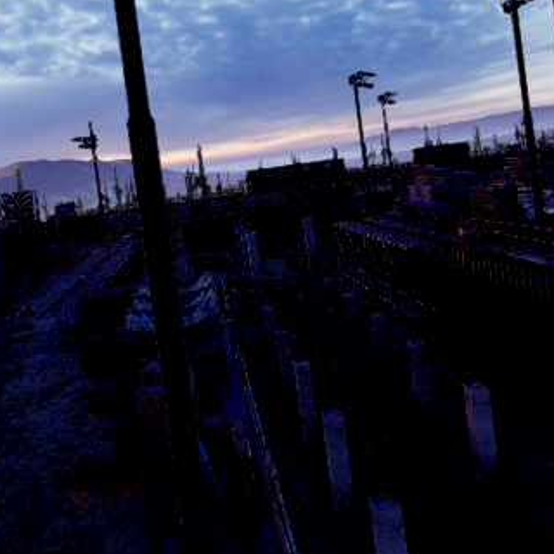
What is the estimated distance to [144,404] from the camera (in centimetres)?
1081

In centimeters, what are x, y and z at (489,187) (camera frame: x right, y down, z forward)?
(1009, -445, 2659)

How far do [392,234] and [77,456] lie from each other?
89.2 ft

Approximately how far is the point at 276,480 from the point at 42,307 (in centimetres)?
2216

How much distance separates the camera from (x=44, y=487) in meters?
10.4

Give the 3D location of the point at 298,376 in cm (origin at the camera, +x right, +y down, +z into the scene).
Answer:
(82, 383, 2395)

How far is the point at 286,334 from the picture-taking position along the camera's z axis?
1134 inches

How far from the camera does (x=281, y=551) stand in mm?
7788

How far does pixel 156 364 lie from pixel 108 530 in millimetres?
3411

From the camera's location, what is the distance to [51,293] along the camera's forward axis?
2953 centimetres

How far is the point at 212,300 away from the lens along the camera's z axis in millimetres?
14636

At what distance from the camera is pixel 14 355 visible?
18469 mm

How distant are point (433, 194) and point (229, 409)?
1151 inches

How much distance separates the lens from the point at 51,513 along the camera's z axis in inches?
374

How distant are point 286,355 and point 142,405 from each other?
18.5 meters

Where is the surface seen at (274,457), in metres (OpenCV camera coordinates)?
(-0.08, 3.04, 10.45)

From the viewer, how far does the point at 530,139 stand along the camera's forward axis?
2174 cm
